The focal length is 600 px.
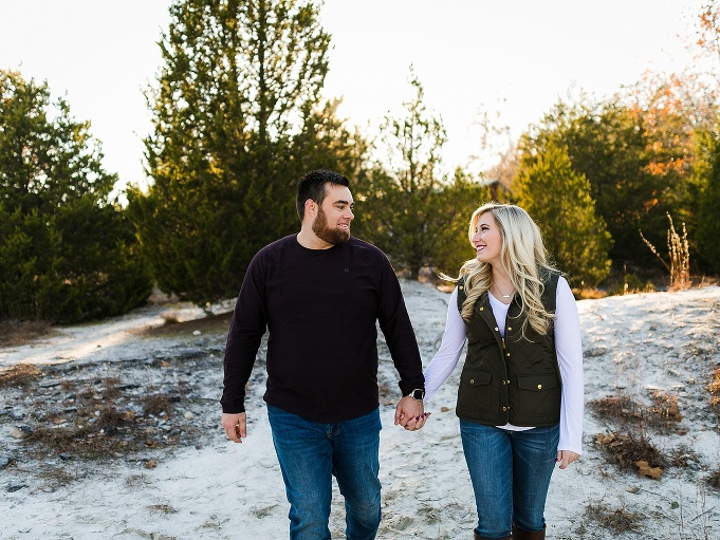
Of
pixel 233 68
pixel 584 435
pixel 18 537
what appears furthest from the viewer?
pixel 233 68

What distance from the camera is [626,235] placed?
58.6 feet

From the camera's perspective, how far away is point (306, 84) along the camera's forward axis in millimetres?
11287

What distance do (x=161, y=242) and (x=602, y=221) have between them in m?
10.6

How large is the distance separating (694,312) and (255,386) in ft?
18.5

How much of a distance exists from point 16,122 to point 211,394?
9.05 m

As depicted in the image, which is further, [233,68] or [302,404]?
[233,68]

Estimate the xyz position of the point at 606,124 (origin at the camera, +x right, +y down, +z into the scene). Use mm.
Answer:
(7696, -4562, 18953)

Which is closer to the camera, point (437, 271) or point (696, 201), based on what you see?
point (437, 271)

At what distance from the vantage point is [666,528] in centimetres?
408

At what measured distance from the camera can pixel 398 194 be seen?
43.9 feet

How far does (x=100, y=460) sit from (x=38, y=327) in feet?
23.9

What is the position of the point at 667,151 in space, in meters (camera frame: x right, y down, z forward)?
(9.90, -3.81, 19.58)

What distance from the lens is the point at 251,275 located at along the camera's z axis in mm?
3063

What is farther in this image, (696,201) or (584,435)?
(696,201)

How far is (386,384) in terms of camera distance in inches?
301

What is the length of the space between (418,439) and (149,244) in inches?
277

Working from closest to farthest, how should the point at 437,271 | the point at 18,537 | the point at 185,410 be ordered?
the point at 18,537
the point at 185,410
the point at 437,271

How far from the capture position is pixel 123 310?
46.7ft

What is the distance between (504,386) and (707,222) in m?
15.0

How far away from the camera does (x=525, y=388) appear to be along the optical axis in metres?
2.75

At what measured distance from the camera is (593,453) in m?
5.28

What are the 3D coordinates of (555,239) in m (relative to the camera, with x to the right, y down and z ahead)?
(4.36, -0.68, 13.49)
